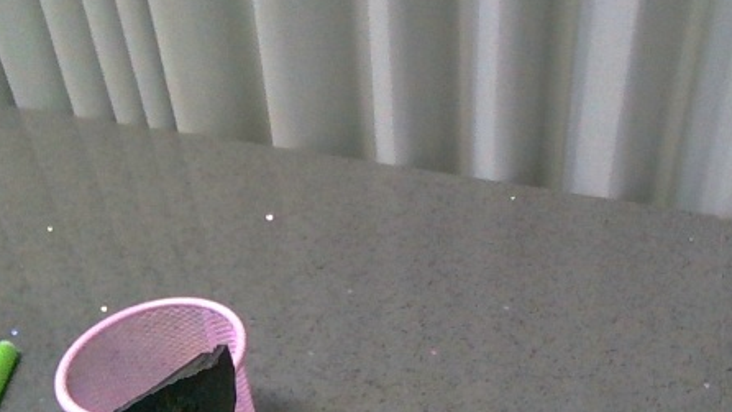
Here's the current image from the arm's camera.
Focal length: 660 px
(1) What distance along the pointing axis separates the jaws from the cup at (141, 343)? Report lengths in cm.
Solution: 20.5 cm
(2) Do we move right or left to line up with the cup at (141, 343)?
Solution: Left
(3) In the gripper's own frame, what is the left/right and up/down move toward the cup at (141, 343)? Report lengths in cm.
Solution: Left by 17.7 cm, down by 16.2 cm
